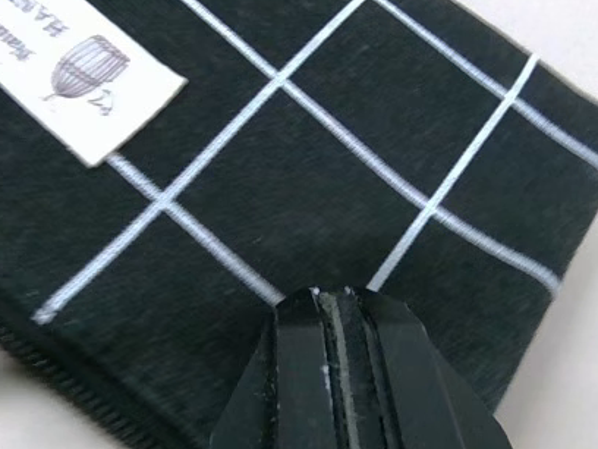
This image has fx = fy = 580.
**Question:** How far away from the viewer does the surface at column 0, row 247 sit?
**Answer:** around 9.1 cm

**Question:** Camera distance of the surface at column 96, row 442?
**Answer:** around 8.9 cm

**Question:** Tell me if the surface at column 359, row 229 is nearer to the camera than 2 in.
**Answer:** no

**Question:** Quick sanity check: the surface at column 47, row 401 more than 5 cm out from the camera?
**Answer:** yes

